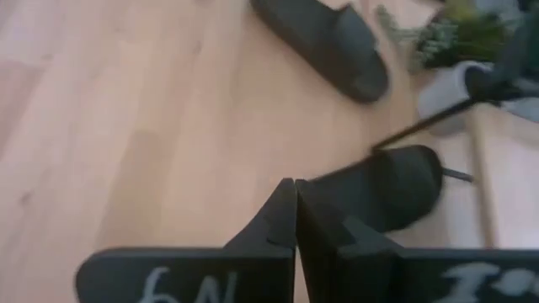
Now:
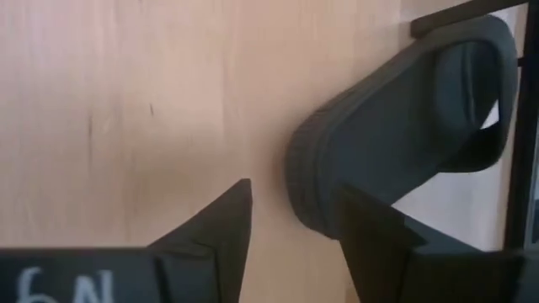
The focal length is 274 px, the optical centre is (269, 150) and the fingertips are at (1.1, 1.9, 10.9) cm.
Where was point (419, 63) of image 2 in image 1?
[368, 162]
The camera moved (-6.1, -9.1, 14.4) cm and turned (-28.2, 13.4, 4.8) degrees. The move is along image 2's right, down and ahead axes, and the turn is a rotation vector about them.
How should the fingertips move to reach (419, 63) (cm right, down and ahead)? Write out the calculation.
Match in image 1: (368, 162)
Lens distortion: small
Without the rotation = (368, 162) rotated by (28.2, -13.4, -4.8) degrees = (301, 15)
Disparity in x = 301 − 419 = -118 px
Pixels from centre = 301 − 269 = 32 px
Depth = (focal length × move right − pixels from centre × move ahead) ÷ disparity = (274 × (-6.1) − 32 × 14.4) ÷ (-118) = (-1671.4 − 460.8) ÷ (-118) = -2132.2 ÷ (-118) = 18.1 cm
Right of the camera = (x − centre x) × depth ÷ focal length = (419 − 269) × 18.1 ÷ 274 = 9.9 cm
Down from the camera = (y − centre y) × depth ÷ focal length = (63 − 150) × 18.1 ÷ 274 = -5.7 cm
From the fingertips = (right, down, depth) − fingertips = (9.9, -5.7, 18.1) − (1.1, 1.9, 10.9) = (8.8, -7.6, 7.2) cm
Between the fingers? no
